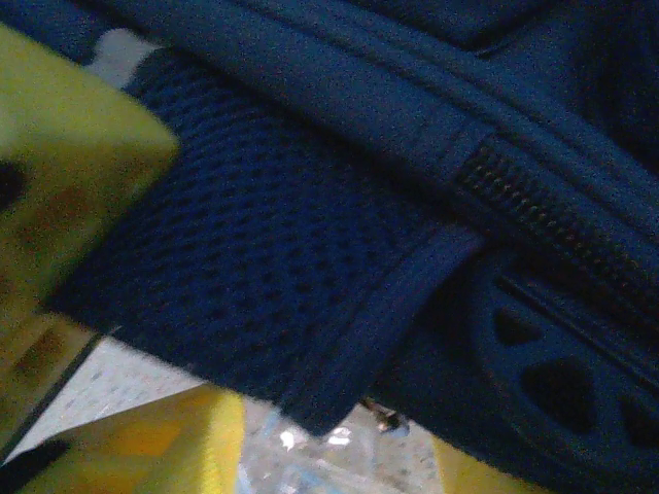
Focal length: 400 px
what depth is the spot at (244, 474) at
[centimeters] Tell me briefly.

Around 16.9cm.

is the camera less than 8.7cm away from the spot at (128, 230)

Yes

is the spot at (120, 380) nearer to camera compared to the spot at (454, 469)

No

